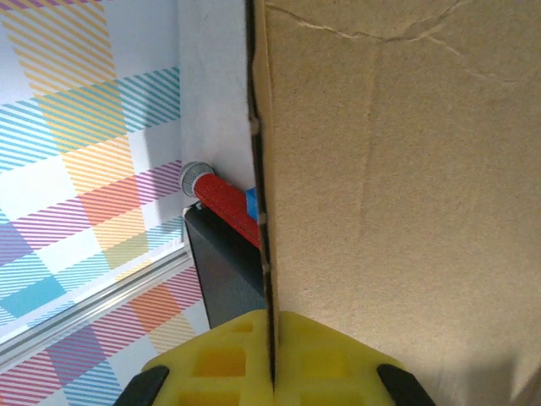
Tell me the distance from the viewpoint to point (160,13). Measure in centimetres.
36.4

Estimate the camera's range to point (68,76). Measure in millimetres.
355

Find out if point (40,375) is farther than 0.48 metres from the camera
Yes

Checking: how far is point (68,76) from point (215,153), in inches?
7.3

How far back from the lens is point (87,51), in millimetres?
347

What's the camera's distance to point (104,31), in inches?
13.5

